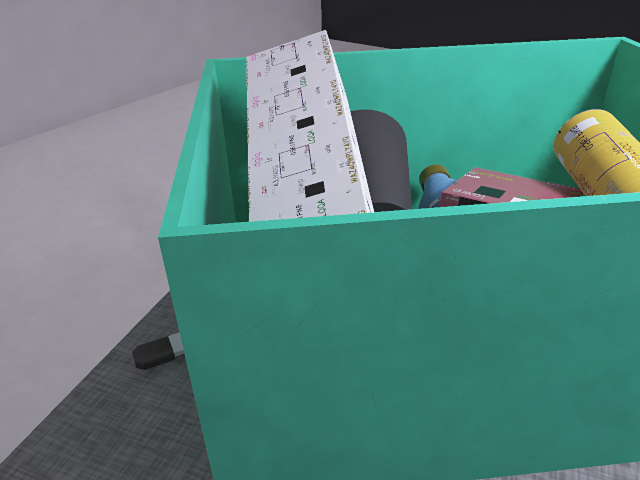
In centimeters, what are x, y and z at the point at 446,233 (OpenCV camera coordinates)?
(6.1, -0.3, 26.2)

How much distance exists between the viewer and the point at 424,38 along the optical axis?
4.106 meters

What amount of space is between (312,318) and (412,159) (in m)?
0.324

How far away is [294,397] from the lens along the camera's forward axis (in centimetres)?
31.5

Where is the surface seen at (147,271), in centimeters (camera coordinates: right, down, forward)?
(-60.8, 11.1, 191.0)

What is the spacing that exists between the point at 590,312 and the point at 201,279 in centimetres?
21.2

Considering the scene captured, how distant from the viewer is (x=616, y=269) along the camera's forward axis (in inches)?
11.24

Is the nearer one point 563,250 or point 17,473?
point 563,250

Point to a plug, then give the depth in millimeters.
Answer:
[158,351], 476 millimeters

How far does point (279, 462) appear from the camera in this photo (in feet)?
1.138

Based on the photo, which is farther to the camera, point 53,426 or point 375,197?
point 53,426

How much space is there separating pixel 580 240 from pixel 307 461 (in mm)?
213

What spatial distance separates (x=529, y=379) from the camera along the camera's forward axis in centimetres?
32.7

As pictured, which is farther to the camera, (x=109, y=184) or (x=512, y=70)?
(x=109, y=184)

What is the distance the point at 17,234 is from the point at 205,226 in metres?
2.203

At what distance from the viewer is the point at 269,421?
32.4cm

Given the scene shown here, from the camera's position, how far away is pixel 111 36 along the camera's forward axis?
3162 millimetres

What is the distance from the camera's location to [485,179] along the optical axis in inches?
17.74
